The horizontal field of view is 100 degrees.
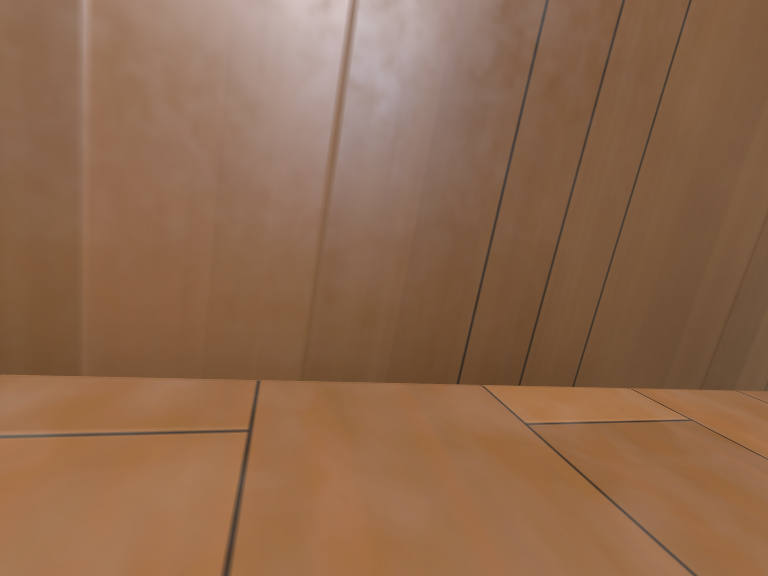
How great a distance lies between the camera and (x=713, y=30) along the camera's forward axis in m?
0.577

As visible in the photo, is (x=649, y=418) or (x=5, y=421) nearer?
(x=5, y=421)

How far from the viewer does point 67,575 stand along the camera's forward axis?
0.074 m

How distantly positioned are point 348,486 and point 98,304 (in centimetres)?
45.8

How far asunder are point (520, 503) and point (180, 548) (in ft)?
0.362

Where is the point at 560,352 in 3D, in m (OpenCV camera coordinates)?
(0.355, 0.130, 0.647)

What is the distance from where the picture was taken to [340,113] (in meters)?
0.436

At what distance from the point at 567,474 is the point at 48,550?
0.174 metres

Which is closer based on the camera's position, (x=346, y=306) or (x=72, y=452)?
(x=72, y=452)

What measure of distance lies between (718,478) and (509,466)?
112mm

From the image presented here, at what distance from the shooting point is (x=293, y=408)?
0.153m

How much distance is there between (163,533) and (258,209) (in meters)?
0.403

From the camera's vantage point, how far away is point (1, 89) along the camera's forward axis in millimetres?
339

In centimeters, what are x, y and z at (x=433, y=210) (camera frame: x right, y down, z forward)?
(7.8, -12.1, 50.4)

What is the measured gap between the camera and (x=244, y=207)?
42.9 cm

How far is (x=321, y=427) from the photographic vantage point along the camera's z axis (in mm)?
143

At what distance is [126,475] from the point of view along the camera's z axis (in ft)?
0.335

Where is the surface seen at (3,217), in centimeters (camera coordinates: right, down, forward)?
(-42.8, -7.9, 36.2)

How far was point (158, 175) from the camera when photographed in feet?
1.293

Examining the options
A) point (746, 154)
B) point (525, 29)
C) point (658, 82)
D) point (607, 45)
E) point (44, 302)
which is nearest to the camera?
point (44, 302)

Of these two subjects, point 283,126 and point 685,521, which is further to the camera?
point 283,126

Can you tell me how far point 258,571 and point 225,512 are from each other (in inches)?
0.84

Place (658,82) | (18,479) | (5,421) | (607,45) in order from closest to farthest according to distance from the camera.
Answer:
(18,479)
(5,421)
(607,45)
(658,82)
